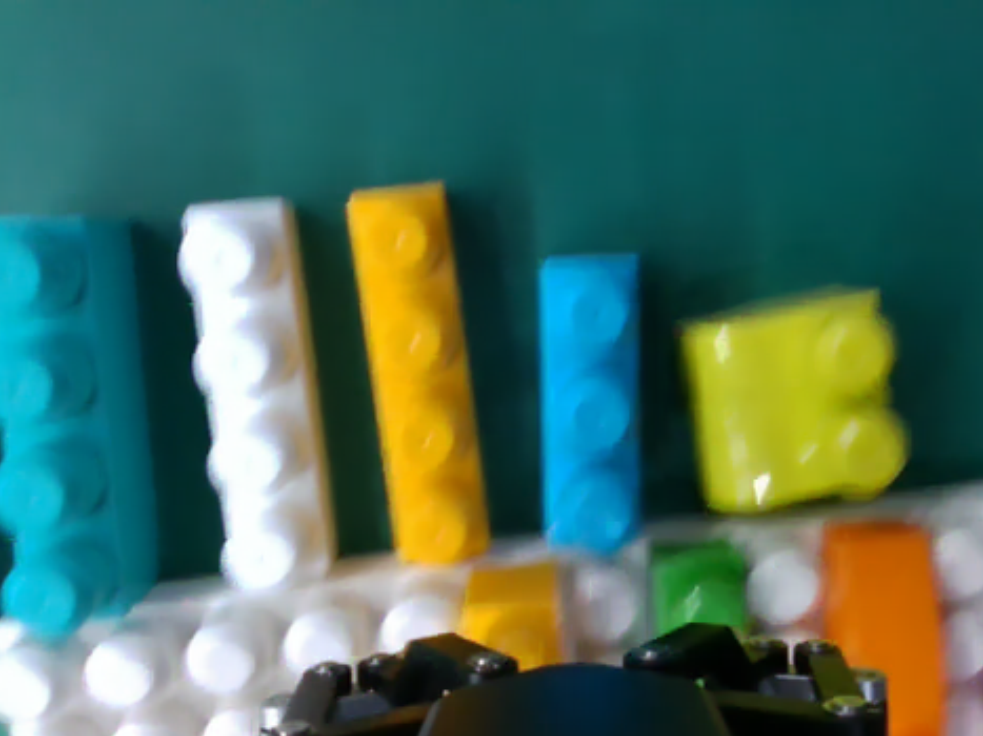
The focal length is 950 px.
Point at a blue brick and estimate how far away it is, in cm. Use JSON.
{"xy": [51, 287], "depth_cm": 28.2}
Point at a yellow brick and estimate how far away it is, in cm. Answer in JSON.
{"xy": [396, 213], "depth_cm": 30.1}
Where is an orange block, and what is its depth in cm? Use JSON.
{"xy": [883, 621], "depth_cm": 32.4}
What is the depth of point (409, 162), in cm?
33.6
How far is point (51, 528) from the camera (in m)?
0.290
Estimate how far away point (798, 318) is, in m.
0.318
